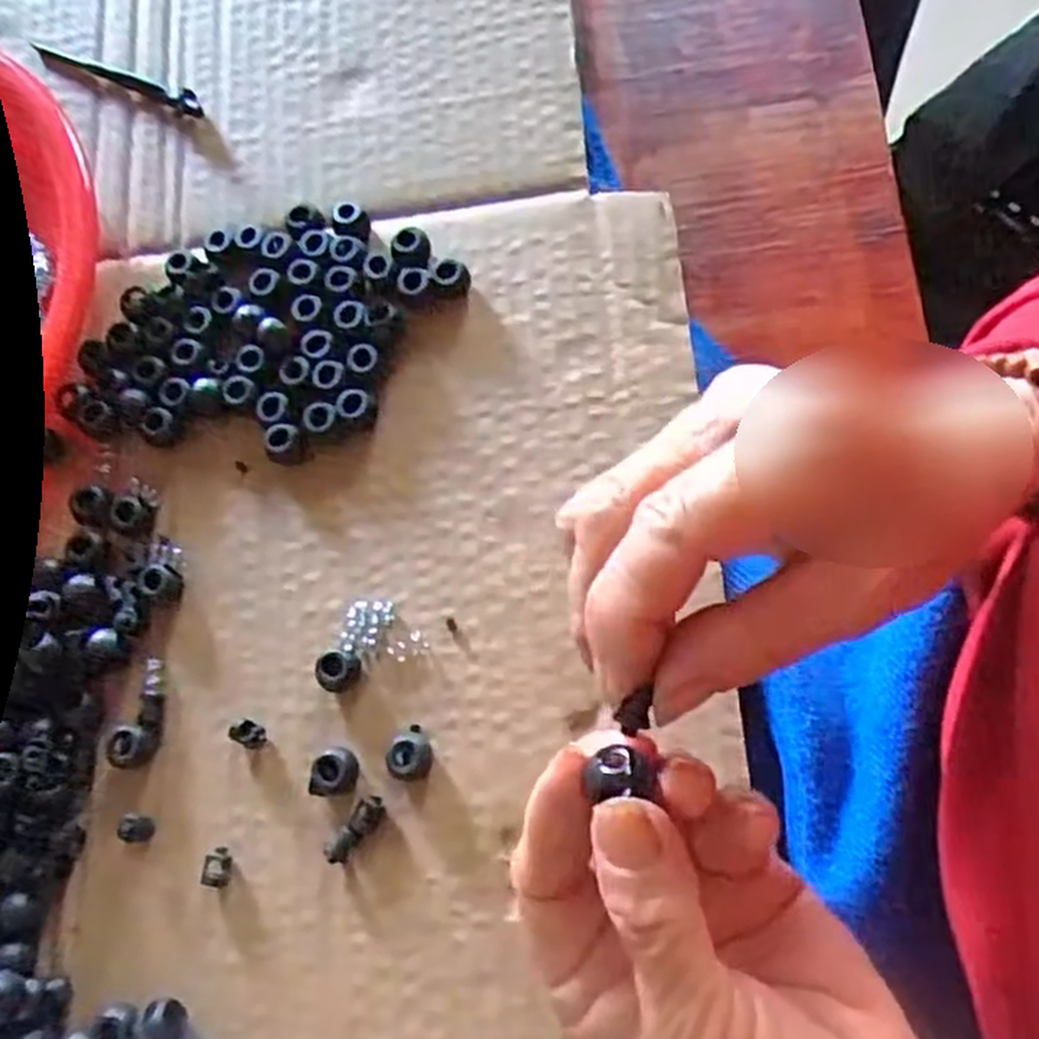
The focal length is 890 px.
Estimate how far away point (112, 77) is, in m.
0.392
